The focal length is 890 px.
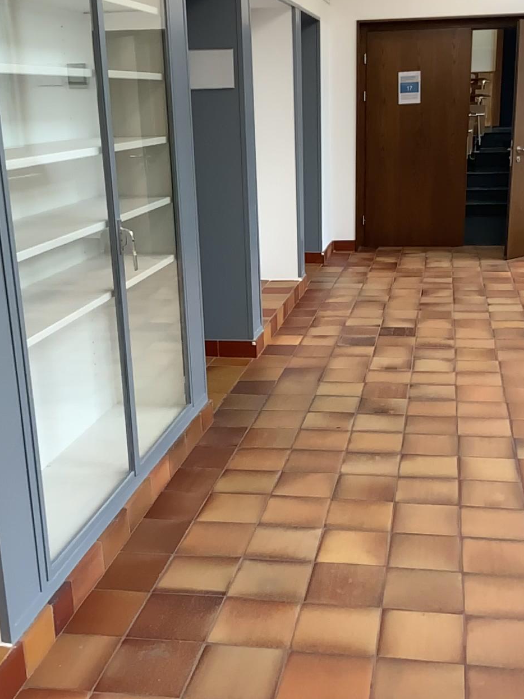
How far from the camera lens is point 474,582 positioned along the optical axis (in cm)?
287

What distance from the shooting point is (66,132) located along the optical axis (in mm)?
3412

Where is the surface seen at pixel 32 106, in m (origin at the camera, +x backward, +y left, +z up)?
(-3.39, 0.86, 0.91)

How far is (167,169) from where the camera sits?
3.71 metres

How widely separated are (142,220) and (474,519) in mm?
1725

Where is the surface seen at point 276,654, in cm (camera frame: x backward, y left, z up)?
(-253, -4, -87)

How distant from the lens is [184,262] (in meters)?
3.98

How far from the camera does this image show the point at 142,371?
399 centimetres

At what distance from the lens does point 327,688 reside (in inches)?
93.4

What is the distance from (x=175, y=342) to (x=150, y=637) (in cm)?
170

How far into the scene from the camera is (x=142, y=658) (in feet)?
8.29

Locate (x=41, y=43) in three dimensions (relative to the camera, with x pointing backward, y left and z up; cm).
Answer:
(-338, 82, 114)

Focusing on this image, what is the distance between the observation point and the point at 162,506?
11.5 ft

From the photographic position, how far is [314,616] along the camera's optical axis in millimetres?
2712

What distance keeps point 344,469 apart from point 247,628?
125 centimetres

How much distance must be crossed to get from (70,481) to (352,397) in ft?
6.15
